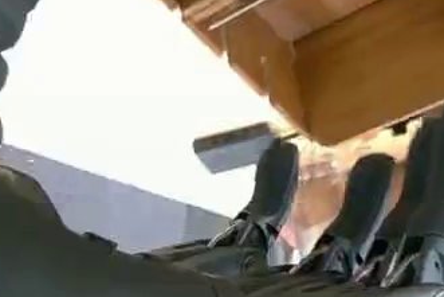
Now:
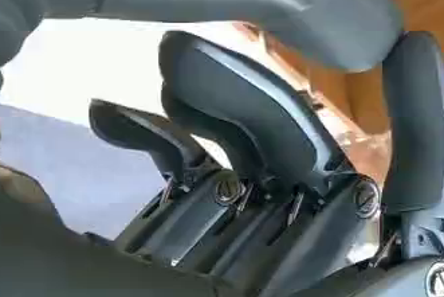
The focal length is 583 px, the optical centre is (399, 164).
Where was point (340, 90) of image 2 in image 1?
[296, 105]
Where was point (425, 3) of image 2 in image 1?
[374, 28]
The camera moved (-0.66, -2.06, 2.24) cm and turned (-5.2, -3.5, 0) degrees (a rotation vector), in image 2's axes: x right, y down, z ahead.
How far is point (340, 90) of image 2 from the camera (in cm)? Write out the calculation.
In image 1: (296, 105)
Lens distortion: small
Without the rotation = (296, 105) rotated by (5.2, 3.5, 0) degrees = (331, 52)
Shift in y = 52 − 90 = -38 px
Pixels from centre = 52 − 164 = -112 px
Depth = (focal length × move down − pixels from centre × move ahead) / shift = (583 × (-2.06) − (-112) × 2.24) / (-38) = (-1200.98 − (-250.88)) / (-38) = -950.1 / (-38) = 25.0 cm
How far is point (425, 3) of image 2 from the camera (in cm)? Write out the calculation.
In image 1: (374, 28)
Lens distortion: small
Without the rotation = (374, 28) rotated by (5.2, 3.5, 0) degrees = (409, -29)
Shift in y = -29 − 3 = -32 px
Pixels from centre = -29 − 164 = -193 px
Depth = (focal length × move down − pixels from centre × move ahead) / shift = (583 × (-2.06) − (-193) × 2.24) / (-32) = (-1200.98 − (-432.32)) / (-32) = -768.66 / (-32) = 24.0 cm
